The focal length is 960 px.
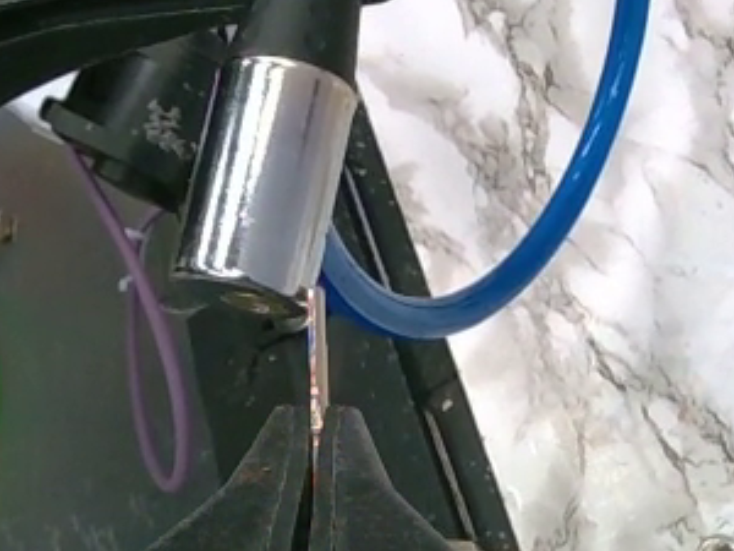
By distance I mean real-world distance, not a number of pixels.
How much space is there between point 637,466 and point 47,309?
421mm

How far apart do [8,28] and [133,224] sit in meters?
0.45

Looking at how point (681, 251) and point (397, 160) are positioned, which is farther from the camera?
point (397, 160)

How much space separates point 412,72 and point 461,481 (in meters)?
0.23

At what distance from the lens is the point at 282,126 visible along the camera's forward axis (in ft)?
0.52

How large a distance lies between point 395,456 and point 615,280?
0.454 feet

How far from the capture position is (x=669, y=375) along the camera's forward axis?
415 mm

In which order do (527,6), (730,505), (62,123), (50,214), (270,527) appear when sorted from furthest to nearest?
(50,214) → (527,6) → (62,123) → (730,505) → (270,527)

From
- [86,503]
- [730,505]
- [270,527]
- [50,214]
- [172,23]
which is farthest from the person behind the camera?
[50,214]

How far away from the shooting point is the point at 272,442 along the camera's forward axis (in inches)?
4.85

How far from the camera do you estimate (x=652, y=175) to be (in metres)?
0.45

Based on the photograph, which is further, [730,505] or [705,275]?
[705,275]

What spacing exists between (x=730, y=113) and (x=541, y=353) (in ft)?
0.46

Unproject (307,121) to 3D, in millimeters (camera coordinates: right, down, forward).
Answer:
(-10, -25, 159)

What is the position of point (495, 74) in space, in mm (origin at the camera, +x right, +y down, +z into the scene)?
(69, -107, 518)

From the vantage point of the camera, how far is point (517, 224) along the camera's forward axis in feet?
1.58

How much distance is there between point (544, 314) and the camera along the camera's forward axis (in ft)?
1.50

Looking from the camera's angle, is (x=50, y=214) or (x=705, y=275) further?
(x=50, y=214)

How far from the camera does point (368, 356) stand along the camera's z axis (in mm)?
505

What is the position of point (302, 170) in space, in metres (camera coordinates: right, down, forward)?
(-0.011, -0.017, 0.159)

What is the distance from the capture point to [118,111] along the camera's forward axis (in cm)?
46.5

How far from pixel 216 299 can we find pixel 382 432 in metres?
0.33

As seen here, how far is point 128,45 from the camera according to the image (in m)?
0.20
